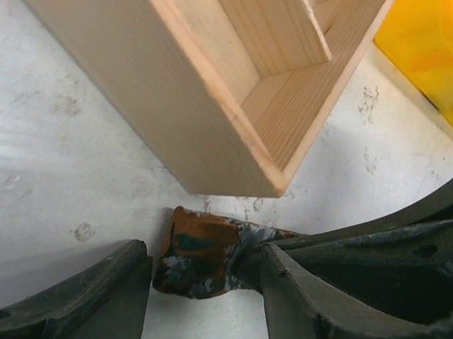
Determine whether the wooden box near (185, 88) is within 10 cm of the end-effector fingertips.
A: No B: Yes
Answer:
B
